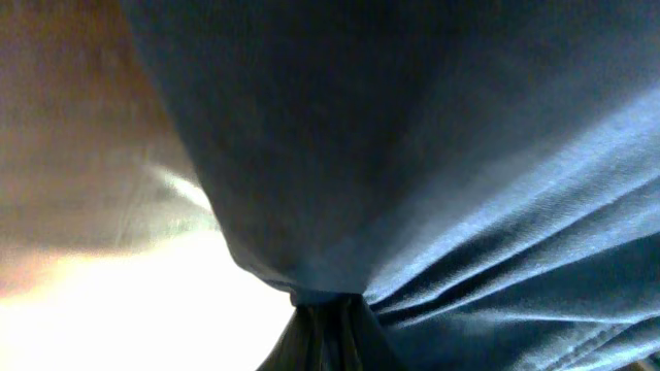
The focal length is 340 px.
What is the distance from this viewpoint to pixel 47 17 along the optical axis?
0.05 meters

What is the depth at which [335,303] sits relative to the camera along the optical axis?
0.08 metres

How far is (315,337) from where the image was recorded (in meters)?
0.07

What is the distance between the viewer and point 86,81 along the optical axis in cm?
5.5

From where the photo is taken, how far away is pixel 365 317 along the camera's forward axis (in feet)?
0.24

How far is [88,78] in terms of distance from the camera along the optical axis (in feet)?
0.18

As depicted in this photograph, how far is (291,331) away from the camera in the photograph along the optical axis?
67 millimetres
